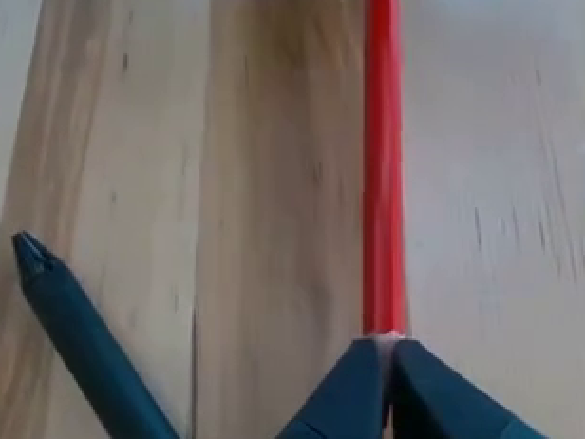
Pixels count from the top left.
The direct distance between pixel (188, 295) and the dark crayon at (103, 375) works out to 23mm.
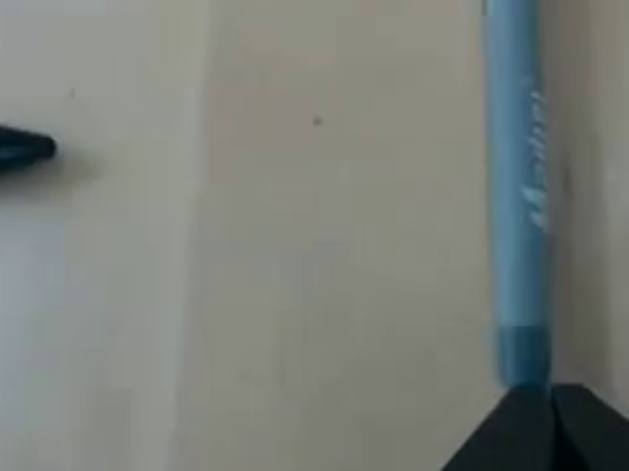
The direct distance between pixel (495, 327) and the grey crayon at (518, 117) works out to 31mm.
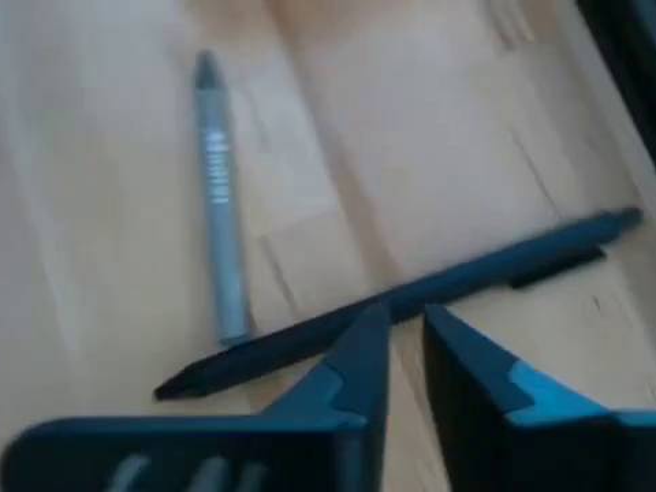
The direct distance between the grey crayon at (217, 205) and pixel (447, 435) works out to 90mm.
